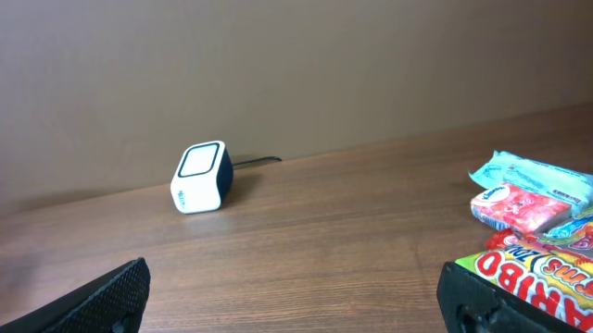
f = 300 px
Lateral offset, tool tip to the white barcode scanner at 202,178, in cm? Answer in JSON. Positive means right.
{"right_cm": -15.9}
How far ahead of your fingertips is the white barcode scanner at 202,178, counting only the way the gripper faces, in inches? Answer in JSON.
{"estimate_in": 15.1}
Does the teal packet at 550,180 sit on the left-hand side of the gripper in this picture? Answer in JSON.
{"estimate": false}
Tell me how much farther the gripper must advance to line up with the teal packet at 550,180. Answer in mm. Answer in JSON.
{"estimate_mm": 234}
